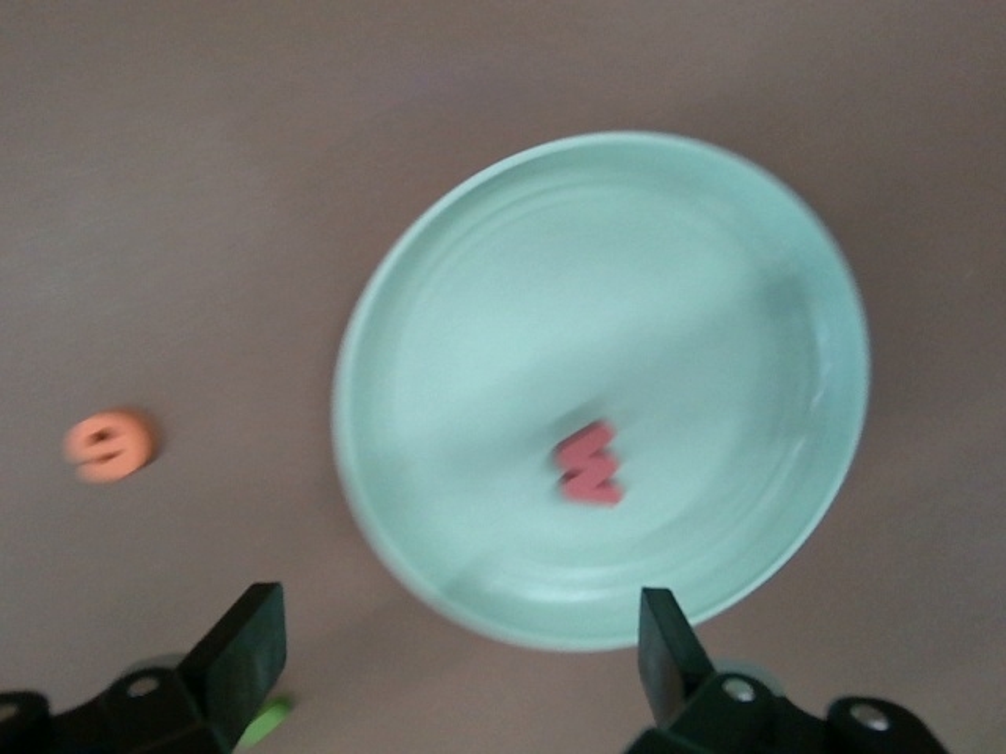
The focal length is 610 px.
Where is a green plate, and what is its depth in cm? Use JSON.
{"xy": [631, 281], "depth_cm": 23.1}
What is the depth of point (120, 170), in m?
0.207
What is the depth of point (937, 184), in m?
0.237
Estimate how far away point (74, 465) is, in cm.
23.3
